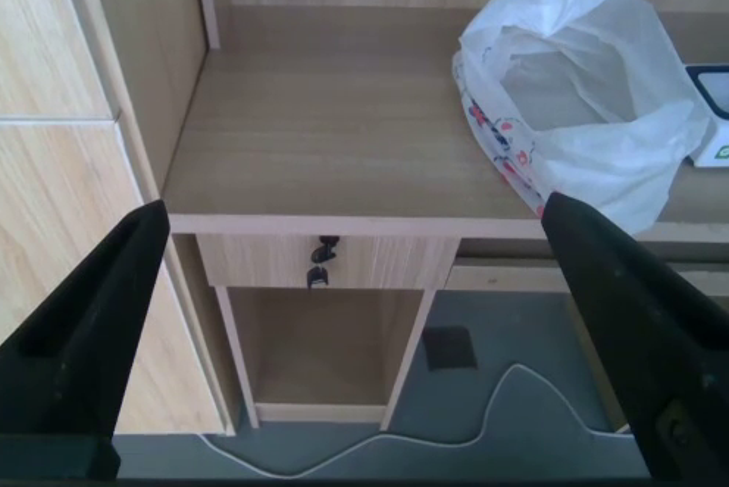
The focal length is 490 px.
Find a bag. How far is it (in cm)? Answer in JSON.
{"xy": [591, 128], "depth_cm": 39.5}
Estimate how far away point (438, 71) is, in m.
0.655
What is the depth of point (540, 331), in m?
1.178
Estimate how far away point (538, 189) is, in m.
0.462
